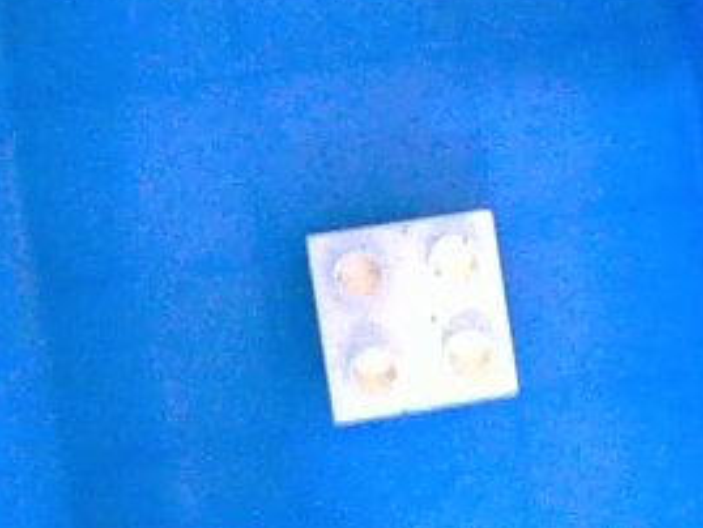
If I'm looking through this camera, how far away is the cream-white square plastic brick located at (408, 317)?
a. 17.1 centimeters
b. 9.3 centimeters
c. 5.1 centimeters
a.
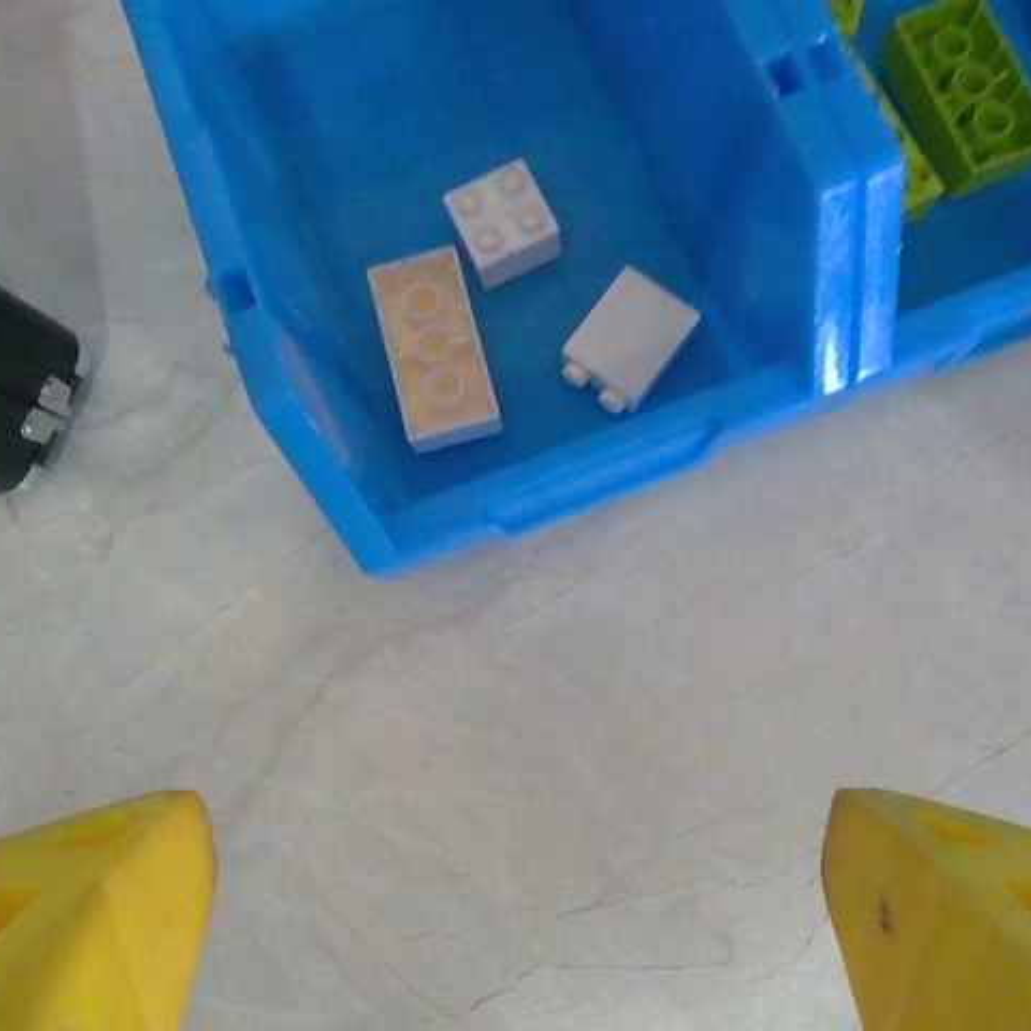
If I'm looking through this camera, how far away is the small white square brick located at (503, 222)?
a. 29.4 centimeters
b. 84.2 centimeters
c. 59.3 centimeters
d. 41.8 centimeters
a.
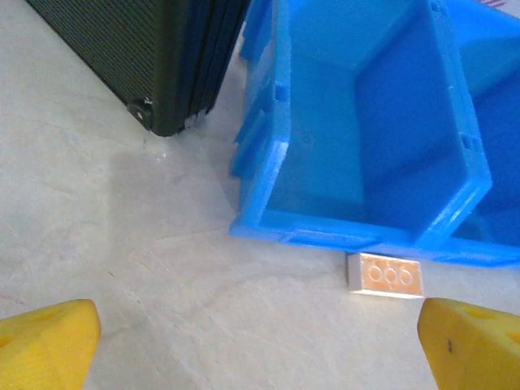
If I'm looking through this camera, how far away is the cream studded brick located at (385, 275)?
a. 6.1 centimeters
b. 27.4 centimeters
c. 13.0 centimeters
b.
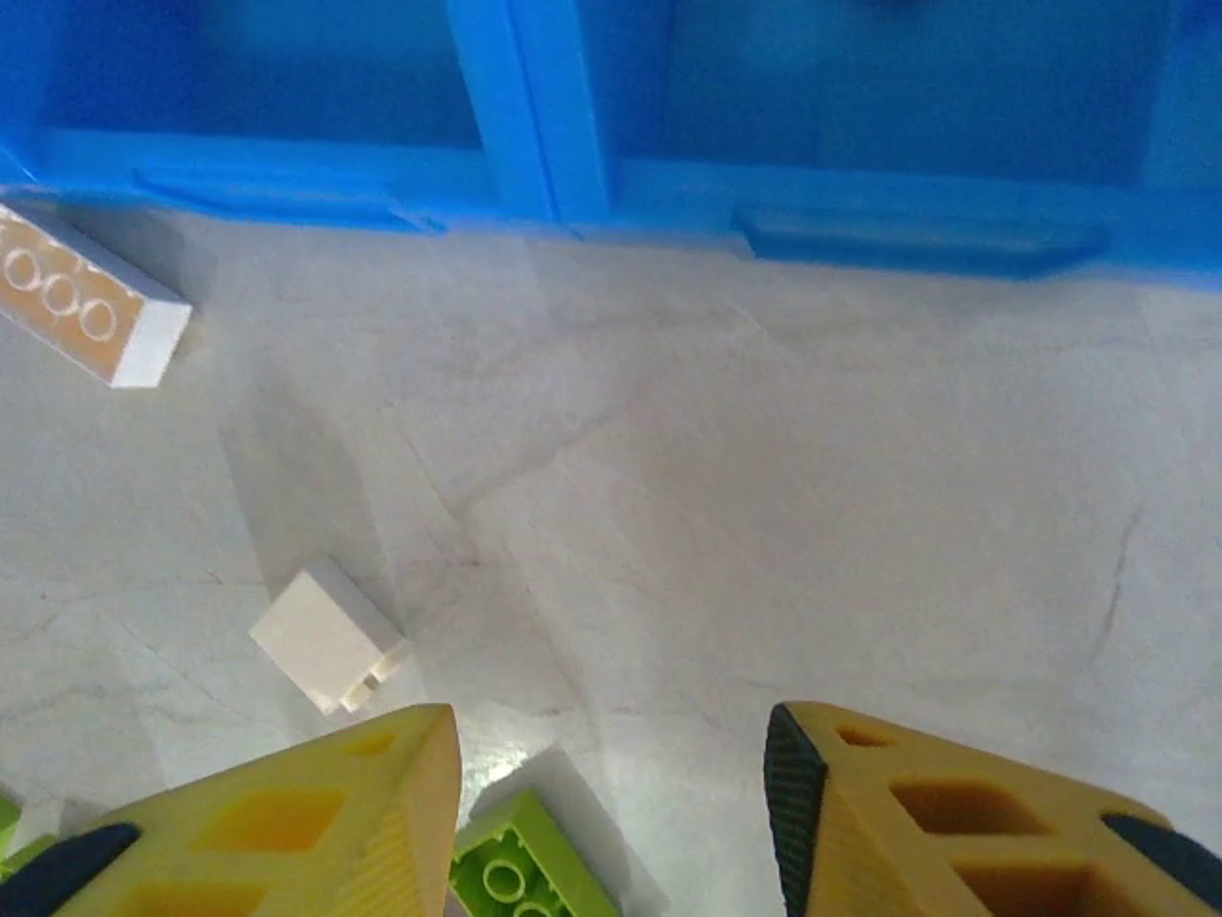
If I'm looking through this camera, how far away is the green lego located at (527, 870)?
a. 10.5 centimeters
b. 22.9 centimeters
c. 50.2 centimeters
b.
